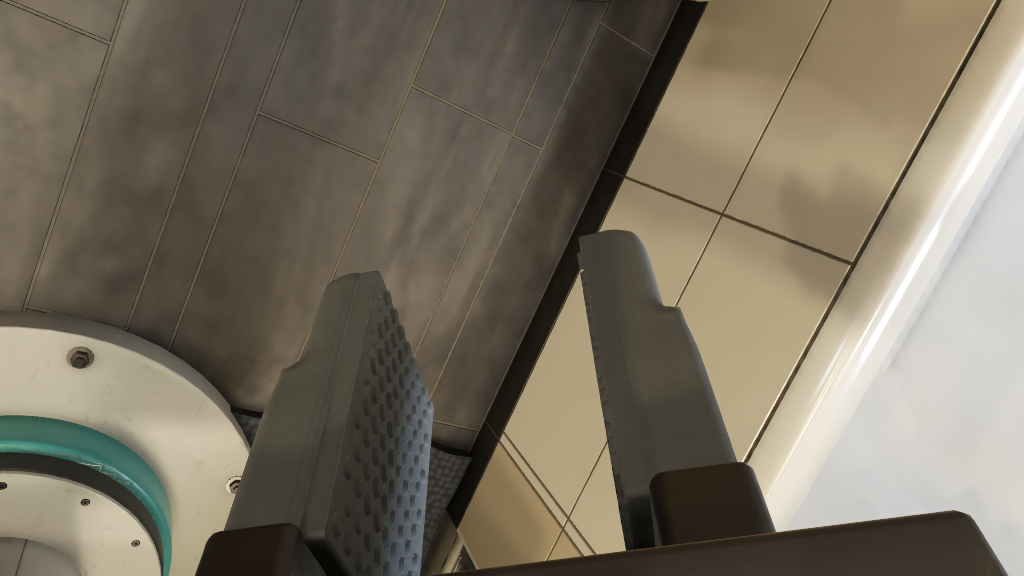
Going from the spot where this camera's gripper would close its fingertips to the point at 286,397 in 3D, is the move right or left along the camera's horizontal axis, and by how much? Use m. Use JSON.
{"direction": "left", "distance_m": 0.030}

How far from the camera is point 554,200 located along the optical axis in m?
0.969

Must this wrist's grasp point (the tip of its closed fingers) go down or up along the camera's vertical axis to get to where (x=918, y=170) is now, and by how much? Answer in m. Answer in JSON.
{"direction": "up", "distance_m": 0.109}

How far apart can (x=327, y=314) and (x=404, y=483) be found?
3.1cm

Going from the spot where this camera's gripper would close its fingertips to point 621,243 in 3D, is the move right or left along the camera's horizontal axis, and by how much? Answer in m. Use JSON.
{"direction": "right", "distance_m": 0.020}

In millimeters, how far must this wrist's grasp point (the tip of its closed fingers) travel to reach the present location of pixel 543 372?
836

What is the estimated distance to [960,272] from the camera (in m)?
1.188

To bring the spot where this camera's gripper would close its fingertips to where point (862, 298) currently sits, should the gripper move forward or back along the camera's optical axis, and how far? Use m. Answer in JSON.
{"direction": "forward", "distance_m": 0.470}

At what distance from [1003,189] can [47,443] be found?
4.674 ft

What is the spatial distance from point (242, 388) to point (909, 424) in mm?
1084

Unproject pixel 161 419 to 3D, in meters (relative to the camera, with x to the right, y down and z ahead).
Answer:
(-0.409, 0.153, 0.805)

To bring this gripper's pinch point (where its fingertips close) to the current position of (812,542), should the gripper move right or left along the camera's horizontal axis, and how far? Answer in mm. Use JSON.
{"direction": "right", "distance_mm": 29}

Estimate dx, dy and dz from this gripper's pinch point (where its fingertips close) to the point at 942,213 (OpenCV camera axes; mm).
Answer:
(366, -71, 452)

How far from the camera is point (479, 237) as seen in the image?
942 mm

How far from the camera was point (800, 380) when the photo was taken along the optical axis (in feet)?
2.060

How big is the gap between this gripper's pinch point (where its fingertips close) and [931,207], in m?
0.574

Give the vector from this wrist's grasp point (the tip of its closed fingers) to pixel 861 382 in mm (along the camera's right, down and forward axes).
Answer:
(316, 77, 488)

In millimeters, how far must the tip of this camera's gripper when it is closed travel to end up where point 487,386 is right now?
913

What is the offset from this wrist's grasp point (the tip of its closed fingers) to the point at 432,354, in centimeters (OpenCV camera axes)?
(-11.0, 8.6, 84.4)

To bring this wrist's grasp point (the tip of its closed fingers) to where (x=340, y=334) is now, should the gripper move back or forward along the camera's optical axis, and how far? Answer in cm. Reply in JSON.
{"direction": "back", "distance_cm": 2.3}
